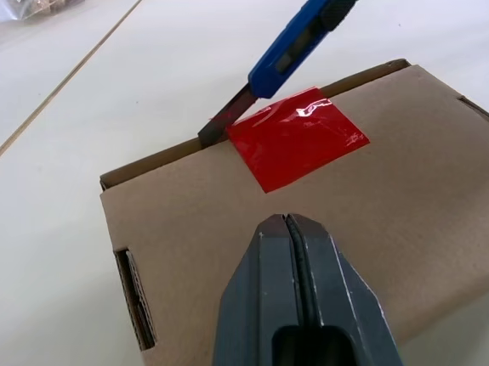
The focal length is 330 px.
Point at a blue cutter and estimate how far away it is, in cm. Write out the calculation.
Position in the image: (317, 19)
Edges: (261, 57), (286, 80)
Span in pixels = sqrt((286 - 261)^2 + (80 - 57)^2) = 34 px
True span ≈ 1.3 cm
Distance from the camera = focal length * true span / span in pixels = 330 * 1.3 / 34 = 12.6 cm
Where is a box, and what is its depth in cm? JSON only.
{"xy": [425, 208], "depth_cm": 11.1}
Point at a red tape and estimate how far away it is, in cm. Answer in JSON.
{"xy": [300, 133], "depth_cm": 12.7}
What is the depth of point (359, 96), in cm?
14.5
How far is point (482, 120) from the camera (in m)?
0.130
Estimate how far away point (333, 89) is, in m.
0.149
